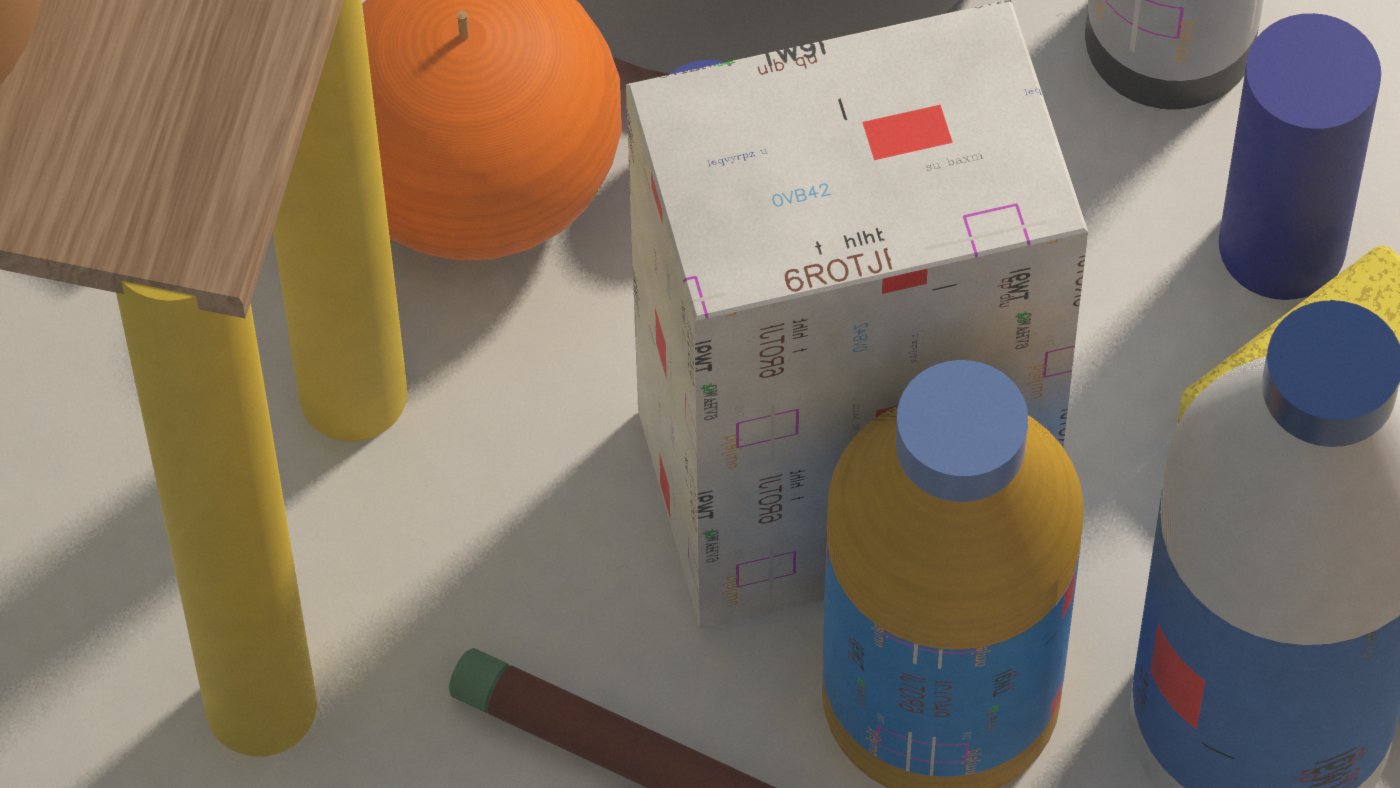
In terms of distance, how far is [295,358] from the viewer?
1366 millimetres

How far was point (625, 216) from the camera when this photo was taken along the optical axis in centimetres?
142.2

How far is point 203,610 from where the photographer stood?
1.278 meters

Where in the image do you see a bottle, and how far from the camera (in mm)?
(1279, 569), 1214 mm

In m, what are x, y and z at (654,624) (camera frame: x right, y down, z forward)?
(-0.012, 0.059, 1.365)

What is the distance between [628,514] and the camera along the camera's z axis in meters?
1.380

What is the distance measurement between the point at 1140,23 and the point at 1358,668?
0.223 meters

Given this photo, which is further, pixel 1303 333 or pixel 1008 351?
pixel 1008 351

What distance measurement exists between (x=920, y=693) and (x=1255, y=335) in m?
0.172

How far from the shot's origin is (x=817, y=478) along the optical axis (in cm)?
130.6

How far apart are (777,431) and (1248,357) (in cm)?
15.4

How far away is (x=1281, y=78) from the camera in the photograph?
1.338 meters

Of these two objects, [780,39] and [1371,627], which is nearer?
[1371,627]

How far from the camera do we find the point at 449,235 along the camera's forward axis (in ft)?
4.509

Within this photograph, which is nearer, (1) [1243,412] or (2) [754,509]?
(1) [1243,412]

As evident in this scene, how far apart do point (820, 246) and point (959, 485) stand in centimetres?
6.3

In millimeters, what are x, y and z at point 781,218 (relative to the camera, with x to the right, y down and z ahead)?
(19, -40, 1232)

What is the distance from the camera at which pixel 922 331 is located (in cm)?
125.3
